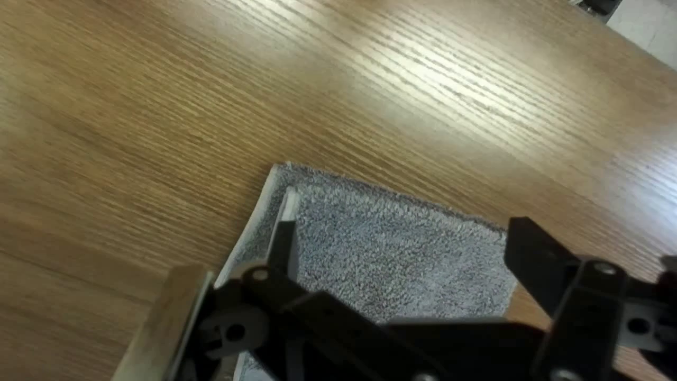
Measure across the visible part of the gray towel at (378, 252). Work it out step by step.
Actual size ≈ 20.7 cm
Opposite edges: (247, 223), (515, 284)
Apparent size = √((515 − 247)² + (284 − 223)²) = 275 px
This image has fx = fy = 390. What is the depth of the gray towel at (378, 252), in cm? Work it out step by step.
Distance from the camera = focal length × actual size ÷ apparent size = 390 × 20.7 ÷ 275 = 29.4 cm
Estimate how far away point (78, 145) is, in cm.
25.4
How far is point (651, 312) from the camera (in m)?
0.109
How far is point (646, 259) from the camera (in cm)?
31.7
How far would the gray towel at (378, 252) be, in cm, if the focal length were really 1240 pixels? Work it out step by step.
Distance from the camera = focal length × actual size ÷ apparent size = 1240 × 20.7 ÷ 275 = 93.3 cm
